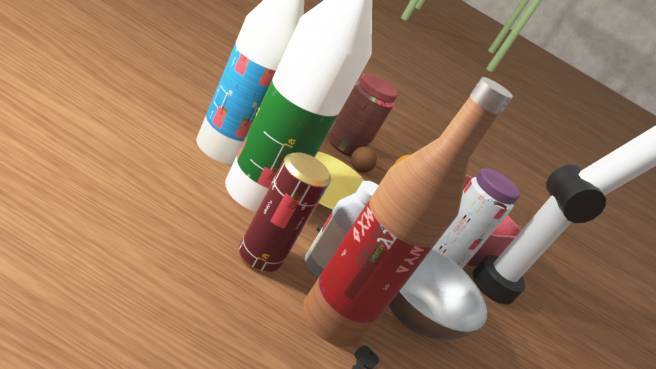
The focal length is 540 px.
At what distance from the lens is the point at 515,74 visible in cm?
224.1

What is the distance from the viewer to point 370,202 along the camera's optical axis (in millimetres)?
511

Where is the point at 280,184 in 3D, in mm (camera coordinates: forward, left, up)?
(544, 48, 0)

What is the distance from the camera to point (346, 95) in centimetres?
61.6

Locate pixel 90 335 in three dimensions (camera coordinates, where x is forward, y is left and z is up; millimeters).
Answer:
(443, 195, -124)

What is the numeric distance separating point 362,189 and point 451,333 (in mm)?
185

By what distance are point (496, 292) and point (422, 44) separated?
4.233 ft

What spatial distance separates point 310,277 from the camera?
24.73 inches

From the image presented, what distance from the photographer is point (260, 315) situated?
0.546m

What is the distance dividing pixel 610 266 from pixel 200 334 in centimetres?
89.7

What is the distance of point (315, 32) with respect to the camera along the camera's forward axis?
0.566 meters

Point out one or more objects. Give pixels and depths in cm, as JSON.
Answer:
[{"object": "can", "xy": [284, 211], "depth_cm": 54.9}, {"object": "jar", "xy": [478, 215], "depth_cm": 71.8}, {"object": "bottle", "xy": [400, 225], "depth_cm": 48.2}, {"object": "ball", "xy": [364, 159], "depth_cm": 86.8}]

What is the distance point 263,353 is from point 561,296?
575 mm

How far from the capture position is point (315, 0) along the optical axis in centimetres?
166.4

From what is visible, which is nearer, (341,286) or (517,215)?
(341,286)

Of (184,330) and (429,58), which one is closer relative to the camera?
(184,330)

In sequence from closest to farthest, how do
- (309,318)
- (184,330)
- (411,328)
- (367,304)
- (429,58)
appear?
(184,330) → (367,304) → (309,318) → (411,328) → (429,58)

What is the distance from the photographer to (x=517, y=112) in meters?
1.740
